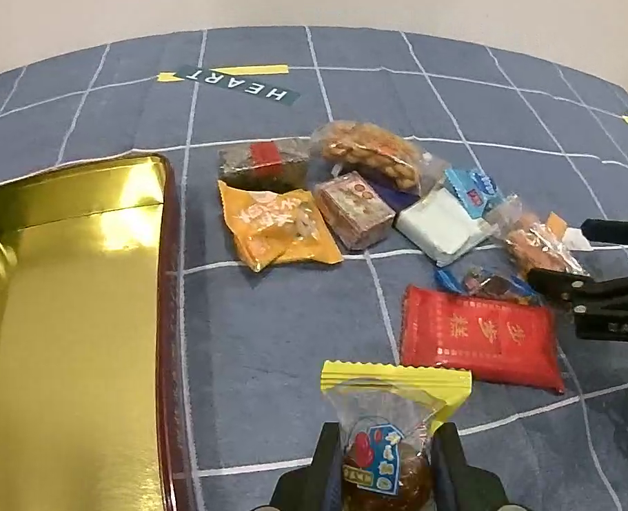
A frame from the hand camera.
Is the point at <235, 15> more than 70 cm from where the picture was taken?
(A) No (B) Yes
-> A
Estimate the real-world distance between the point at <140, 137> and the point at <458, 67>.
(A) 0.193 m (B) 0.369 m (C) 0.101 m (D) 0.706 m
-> B
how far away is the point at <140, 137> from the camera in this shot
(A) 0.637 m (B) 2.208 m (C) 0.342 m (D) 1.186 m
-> C
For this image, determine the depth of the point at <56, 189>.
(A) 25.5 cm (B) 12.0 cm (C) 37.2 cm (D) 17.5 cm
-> A
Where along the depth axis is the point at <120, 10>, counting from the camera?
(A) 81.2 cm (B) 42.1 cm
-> B
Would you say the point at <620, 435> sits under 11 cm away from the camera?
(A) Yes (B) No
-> B
